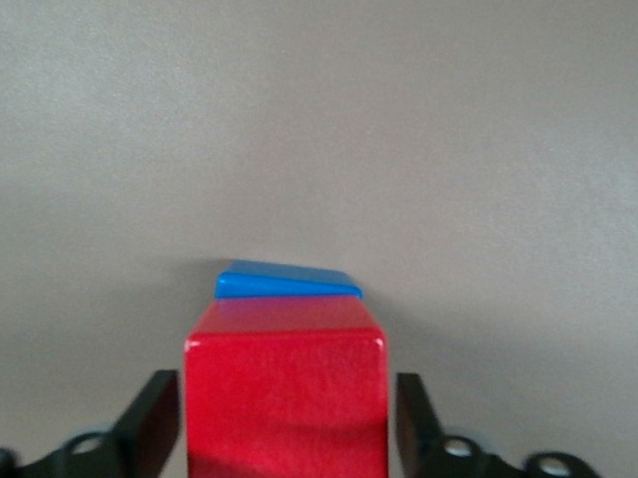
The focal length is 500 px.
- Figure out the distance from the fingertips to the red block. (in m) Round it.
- My estimate: 0.04 metres.
